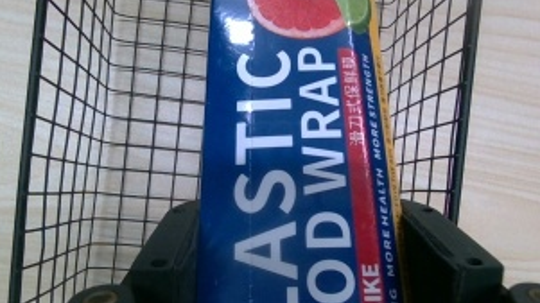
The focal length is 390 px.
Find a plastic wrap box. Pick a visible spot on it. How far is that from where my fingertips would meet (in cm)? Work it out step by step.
Where the fingertips would meet: at (295, 230), depth ≈ 11.4 cm
Plastic wrap box: at (298, 212), depth ≈ 8.1 cm
Forward = object depth - fingertip depth = 8.1 - 11.4 = -3.3 cm
Right of the fingertips ≈ -0.2 cm
Down from the fingertips ≈ -0.6 cm
Total distance = sqrt(forward^2 + right^2 + down^2) = sqrt((-3.3)^2 + (-0.2)^2 + (-0.6)^2) = 3.4 cm
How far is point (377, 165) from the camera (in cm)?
8.4
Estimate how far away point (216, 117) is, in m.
0.085
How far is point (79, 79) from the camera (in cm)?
19.8
